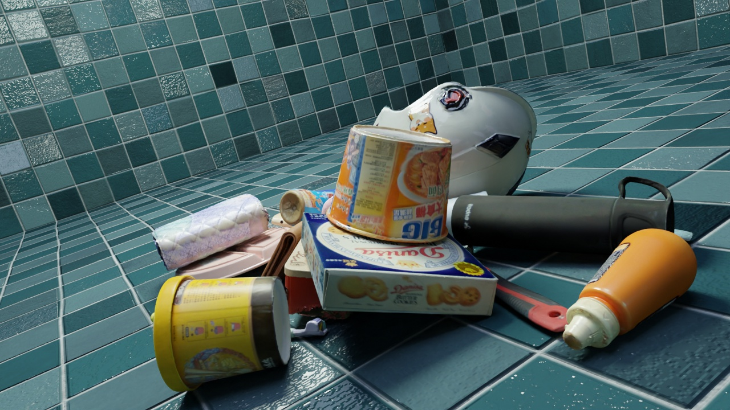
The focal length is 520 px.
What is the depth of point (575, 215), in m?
0.59
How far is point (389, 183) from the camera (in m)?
0.57
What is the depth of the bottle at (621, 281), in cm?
45.7
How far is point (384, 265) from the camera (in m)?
0.56
